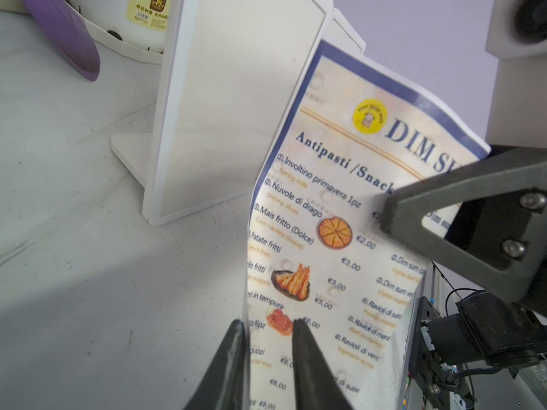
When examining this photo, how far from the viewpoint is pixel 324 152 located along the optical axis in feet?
0.328

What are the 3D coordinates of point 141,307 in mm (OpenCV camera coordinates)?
(-102, 74, 178)

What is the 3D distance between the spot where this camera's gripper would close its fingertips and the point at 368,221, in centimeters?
6.0

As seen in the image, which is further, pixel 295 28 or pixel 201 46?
pixel 295 28

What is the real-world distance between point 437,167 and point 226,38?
151 mm

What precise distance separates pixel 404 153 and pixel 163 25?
1.304 ft

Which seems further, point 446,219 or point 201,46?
point 201,46

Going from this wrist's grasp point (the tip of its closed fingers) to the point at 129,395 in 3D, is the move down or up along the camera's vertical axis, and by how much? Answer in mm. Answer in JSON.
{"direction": "down", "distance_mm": 66}

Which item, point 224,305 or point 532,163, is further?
point 224,305

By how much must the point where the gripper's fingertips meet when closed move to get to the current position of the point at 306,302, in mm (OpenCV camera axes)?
(16, -6, 14)

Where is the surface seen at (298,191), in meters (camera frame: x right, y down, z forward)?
(0.011, -0.006, 0.104)

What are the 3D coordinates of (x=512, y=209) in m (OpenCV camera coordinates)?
(0.108, 0.002, 0.105)

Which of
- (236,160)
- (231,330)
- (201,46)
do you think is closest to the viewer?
(231,330)

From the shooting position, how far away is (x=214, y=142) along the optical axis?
21.4cm

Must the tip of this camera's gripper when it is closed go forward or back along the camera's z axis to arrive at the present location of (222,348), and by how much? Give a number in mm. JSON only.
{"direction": "back", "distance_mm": 18}

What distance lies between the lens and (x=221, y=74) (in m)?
0.172

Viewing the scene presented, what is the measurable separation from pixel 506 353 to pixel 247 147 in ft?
1.383

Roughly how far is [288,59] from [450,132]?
0.588 ft

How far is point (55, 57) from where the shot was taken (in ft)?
0.835

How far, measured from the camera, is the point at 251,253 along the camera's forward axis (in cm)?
10.8

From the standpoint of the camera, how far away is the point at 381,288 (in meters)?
0.108

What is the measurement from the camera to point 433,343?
376mm

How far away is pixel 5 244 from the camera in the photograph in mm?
151

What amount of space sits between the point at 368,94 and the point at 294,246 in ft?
0.217

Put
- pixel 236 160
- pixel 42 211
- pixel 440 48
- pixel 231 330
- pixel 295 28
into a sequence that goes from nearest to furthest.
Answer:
1. pixel 231 330
2. pixel 42 211
3. pixel 295 28
4. pixel 236 160
5. pixel 440 48

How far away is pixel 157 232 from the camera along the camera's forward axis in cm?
21.8

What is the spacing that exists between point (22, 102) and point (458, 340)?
1.960 feet
